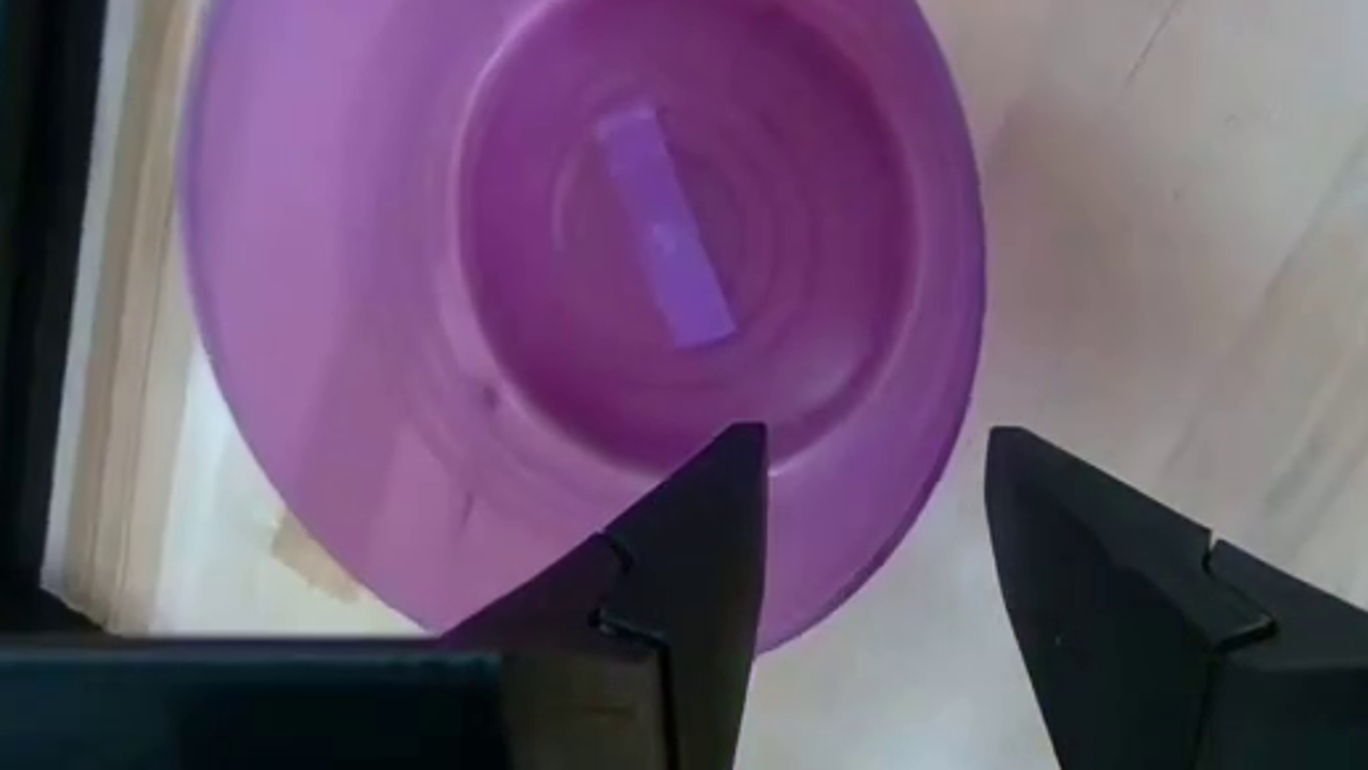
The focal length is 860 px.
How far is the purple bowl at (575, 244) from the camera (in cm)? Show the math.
Actual size ≈ 14.5 cm
Edge pixels: (186, 250), (983, 250)
Apparent size = 983 - 186 = 797 px
Distance from the camera = focal length · actual size / apparent size = 860 · 14.5 / 797 = 15.6 cm
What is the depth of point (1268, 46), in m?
0.123
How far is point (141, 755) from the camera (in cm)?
3.5
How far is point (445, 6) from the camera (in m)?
0.148
